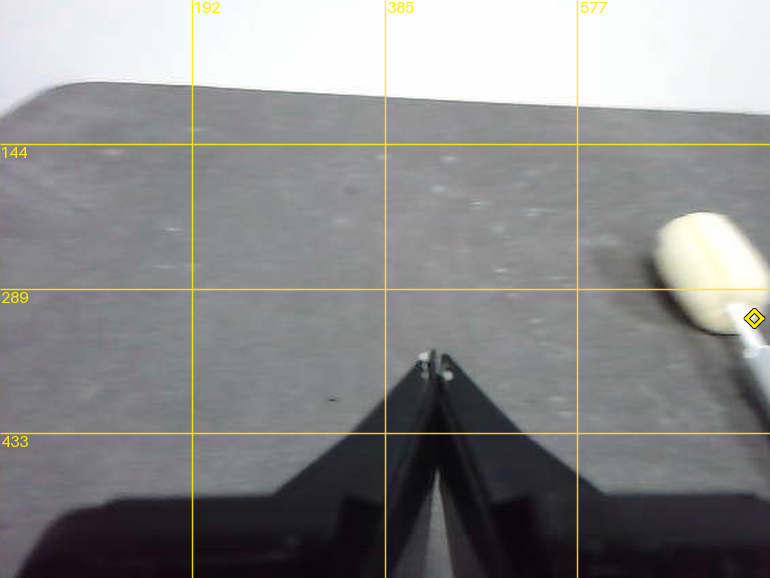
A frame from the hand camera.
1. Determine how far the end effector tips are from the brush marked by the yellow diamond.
About 12.1 inches.
